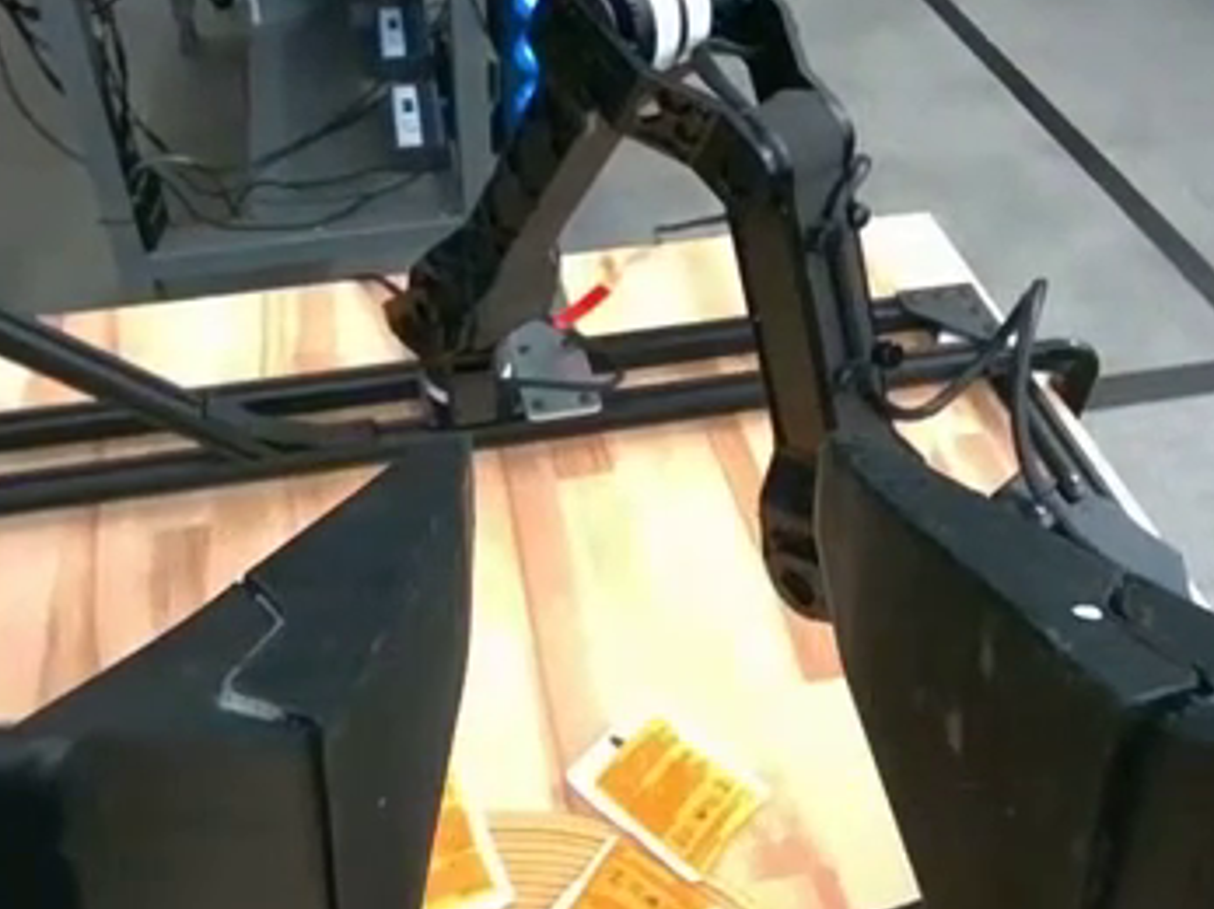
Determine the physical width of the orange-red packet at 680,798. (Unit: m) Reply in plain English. From the image, the width of the orange-red packet at 680,798 is estimated at 0.081 m.
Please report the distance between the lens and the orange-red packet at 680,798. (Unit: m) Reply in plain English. The camera is separated from the orange-red packet at 680,798 by 0.573 m.
